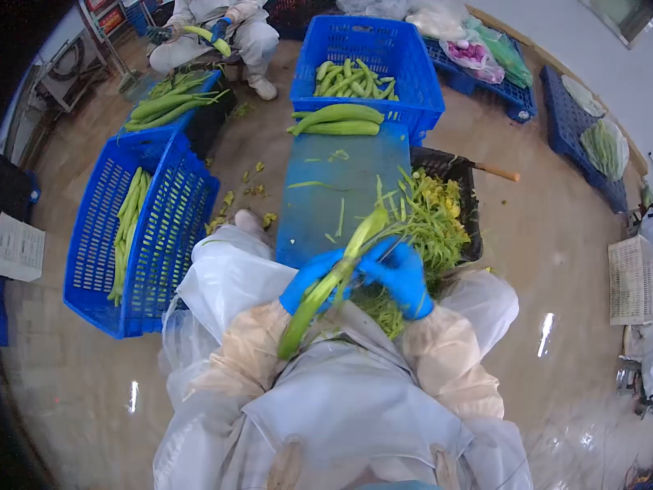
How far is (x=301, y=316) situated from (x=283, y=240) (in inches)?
10.85

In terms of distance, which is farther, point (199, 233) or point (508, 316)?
point (199, 233)

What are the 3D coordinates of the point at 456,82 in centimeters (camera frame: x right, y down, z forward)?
(68.4, -93.9, 105.5)

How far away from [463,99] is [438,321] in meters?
1.37

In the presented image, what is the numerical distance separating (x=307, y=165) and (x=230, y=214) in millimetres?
484

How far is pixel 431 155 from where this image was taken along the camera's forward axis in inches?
29.21

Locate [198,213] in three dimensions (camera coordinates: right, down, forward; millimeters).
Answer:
(-505, -129, 890)

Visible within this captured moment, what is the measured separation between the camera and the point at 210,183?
0.95m

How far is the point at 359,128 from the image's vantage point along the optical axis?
65.8 cm

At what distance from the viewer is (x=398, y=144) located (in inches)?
26.84

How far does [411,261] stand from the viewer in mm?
348

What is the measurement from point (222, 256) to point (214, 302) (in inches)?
3.61

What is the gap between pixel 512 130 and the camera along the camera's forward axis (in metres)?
1.03

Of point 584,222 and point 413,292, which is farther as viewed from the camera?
point 584,222

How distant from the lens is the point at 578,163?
931 millimetres

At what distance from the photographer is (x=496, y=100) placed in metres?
1.03

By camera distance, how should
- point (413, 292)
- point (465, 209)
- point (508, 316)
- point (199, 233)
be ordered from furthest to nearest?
point (199, 233) > point (465, 209) > point (508, 316) > point (413, 292)

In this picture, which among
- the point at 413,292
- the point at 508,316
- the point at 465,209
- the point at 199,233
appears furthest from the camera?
the point at 199,233

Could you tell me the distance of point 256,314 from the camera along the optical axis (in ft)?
1.24

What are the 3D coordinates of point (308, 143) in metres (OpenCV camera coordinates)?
(-0.057, -0.288, 0.674)

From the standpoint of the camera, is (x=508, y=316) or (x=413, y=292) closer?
(x=413, y=292)

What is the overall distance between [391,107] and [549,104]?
1.48 metres

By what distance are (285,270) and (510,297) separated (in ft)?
1.58
